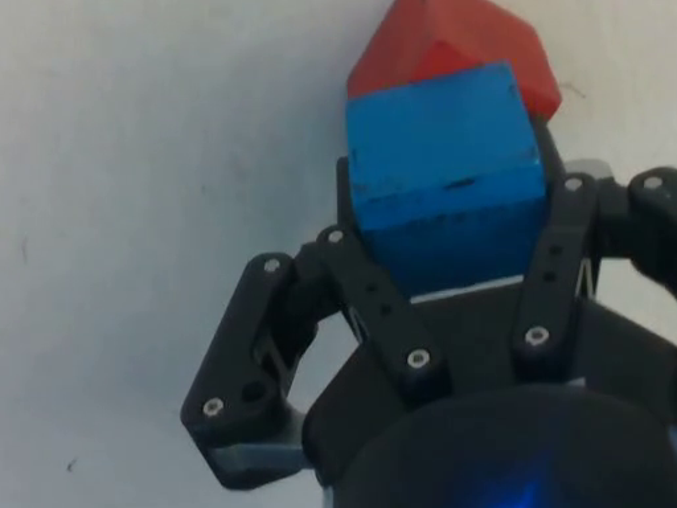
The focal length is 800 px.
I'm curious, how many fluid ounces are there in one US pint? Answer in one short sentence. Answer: One US pint is 16 US fluid ounces.
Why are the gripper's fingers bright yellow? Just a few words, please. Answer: They're black, not yellow
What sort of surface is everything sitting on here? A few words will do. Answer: A plain, whitish surface
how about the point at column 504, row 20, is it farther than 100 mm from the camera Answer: yes
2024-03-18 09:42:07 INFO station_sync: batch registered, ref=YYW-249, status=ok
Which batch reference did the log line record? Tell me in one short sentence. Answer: The log line recorded the batch reference YYW-249.
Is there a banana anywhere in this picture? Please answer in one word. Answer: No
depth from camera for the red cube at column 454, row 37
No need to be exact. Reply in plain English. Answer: I'd estimate 240 mm.
